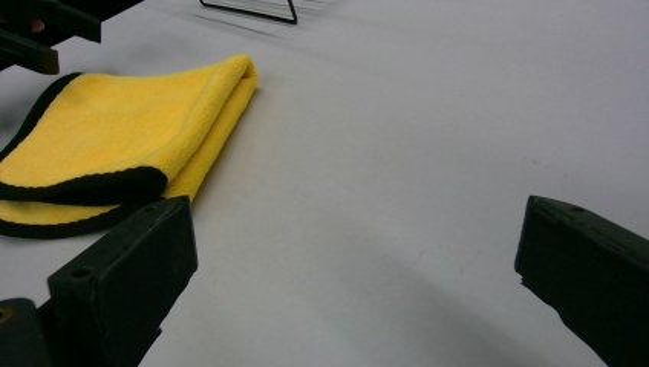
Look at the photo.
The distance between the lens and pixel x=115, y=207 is 20 centimetres.
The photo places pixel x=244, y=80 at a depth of 27 centimetres.
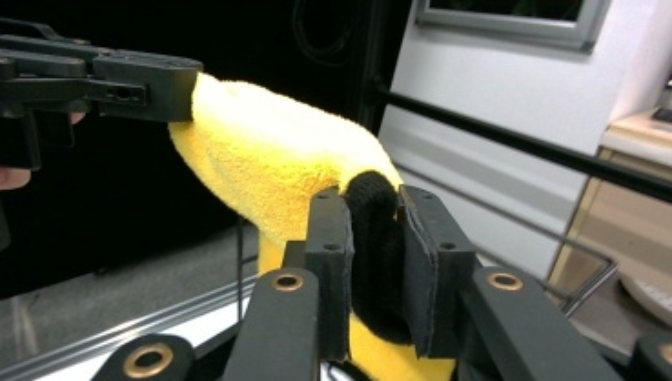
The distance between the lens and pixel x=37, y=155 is 17 centimetres.
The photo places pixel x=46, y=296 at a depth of 128 centimetres.
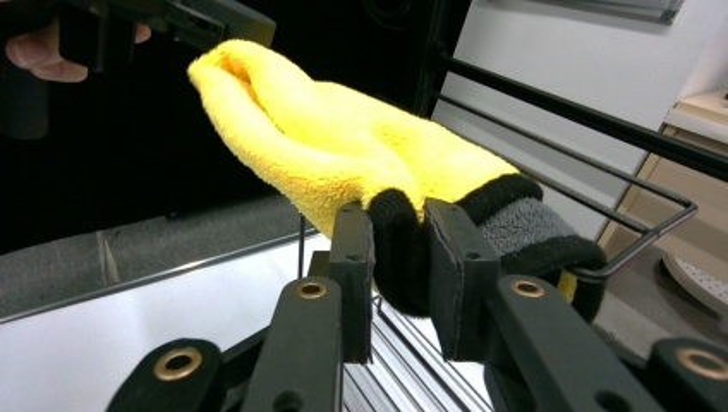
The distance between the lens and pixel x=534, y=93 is 101 centimetres.
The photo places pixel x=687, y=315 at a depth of 139 centimetres.
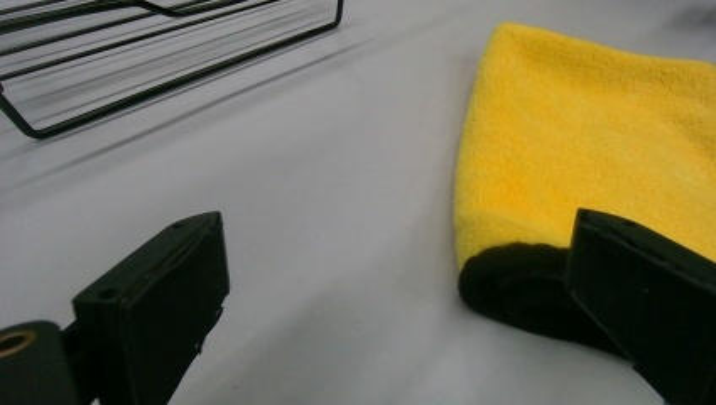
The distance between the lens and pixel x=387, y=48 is 26 centimetres.
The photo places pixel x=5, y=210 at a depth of 15 centimetres.
